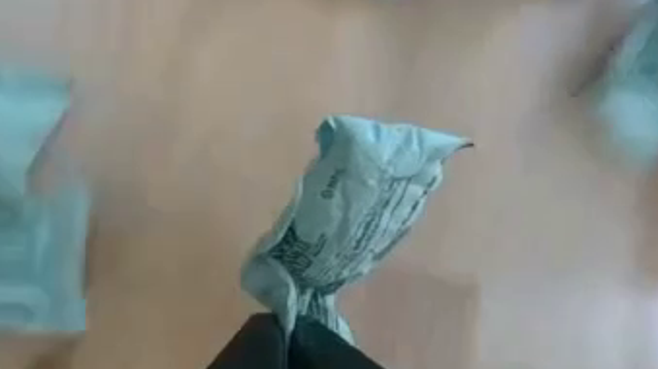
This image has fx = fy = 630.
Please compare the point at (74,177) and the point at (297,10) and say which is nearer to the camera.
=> point at (74,177)
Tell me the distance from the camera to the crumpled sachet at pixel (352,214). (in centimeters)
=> 10.0
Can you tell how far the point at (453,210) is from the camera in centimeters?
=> 15.0
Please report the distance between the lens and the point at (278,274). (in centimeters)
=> 10.3
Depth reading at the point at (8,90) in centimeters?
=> 10.9
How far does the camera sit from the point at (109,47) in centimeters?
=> 12.4
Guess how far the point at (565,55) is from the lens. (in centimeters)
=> 16.6
